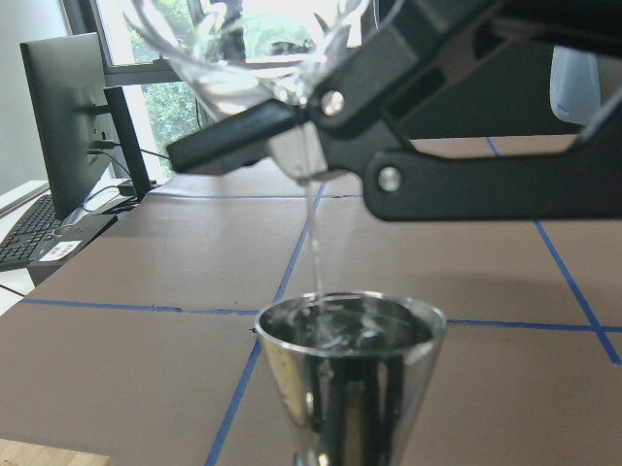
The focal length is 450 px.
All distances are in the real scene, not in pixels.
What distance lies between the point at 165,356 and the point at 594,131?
550 millimetres

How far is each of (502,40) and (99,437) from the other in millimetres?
504

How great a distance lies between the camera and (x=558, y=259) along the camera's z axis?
66.7cm

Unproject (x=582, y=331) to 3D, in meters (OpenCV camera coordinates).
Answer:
(0.317, 0.113, 0.528)

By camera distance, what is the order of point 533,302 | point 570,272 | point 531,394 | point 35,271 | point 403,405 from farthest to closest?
point 35,271
point 570,272
point 533,302
point 531,394
point 403,405

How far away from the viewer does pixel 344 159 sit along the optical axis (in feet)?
0.340

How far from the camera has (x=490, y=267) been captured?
0.665 metres

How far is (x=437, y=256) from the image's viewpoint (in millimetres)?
702

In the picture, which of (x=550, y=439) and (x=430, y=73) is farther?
(x=550, y=439)

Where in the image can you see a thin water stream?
[314, 244]

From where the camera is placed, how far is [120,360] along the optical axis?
0.550 meters

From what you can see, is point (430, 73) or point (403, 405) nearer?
point (430, 73)

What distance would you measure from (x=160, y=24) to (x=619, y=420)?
1.619 ft

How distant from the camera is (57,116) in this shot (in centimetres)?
84.3

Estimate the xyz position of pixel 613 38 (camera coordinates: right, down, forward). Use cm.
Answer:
(5.4, -3.5, 8.1)

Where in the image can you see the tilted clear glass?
(243, 49)

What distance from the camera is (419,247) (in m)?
0.734

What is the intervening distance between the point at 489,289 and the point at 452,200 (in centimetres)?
58.4

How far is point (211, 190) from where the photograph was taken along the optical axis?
104.1cm
